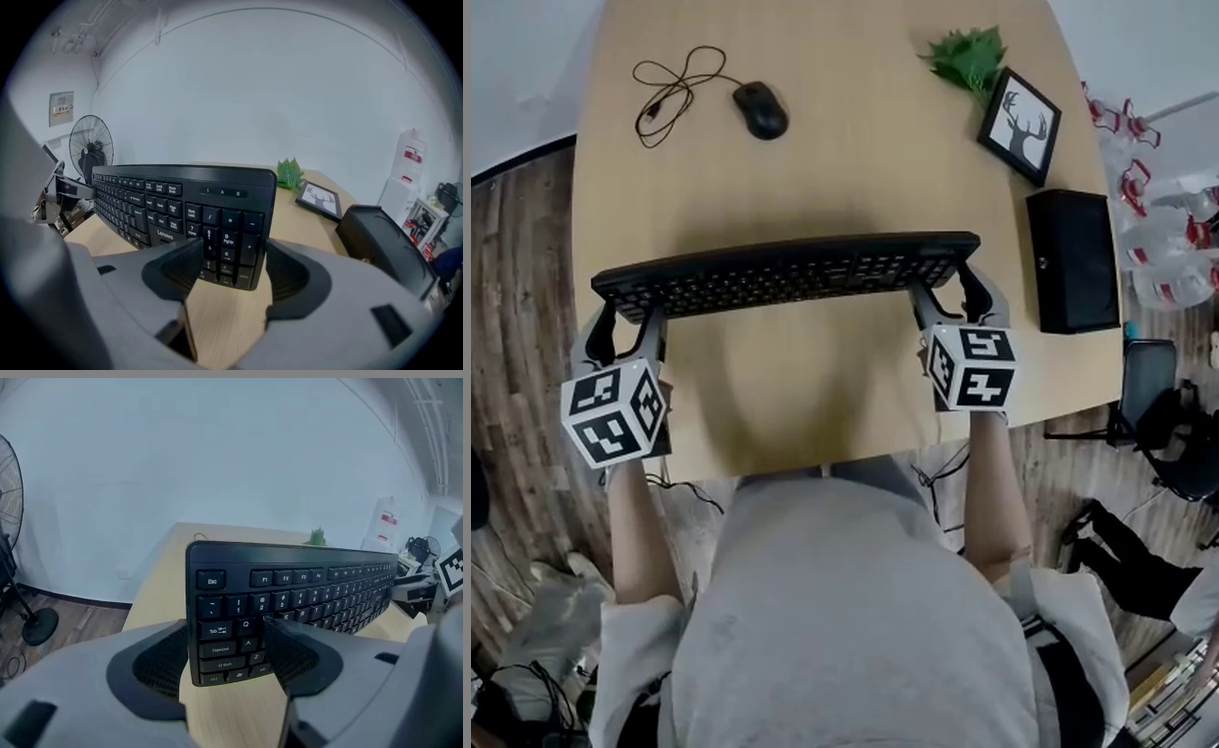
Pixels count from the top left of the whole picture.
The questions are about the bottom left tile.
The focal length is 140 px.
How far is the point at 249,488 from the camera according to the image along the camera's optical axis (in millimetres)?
686

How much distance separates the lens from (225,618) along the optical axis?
93mm

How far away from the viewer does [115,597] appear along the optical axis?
0.812 m

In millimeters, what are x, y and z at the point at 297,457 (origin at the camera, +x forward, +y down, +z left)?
(644, -630, -405)

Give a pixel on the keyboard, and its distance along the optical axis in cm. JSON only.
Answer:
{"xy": [292, 593], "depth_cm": 10.5}

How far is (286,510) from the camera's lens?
0.803 meters

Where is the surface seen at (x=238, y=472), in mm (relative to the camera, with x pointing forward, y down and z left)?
(633, -476, -41)

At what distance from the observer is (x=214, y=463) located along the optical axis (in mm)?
582

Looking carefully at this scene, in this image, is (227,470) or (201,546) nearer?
(201,546)

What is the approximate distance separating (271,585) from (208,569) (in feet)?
0.159

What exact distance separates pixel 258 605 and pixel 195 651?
0.191ft

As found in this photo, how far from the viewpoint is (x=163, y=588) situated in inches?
10.47

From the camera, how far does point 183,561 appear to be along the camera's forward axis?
36.7cm

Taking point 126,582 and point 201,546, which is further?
point 126,582

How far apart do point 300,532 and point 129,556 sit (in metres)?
1.148

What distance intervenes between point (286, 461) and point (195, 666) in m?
0.943

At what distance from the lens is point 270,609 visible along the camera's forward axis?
10.1 centimetres

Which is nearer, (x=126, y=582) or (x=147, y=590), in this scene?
(x=147, y=590)
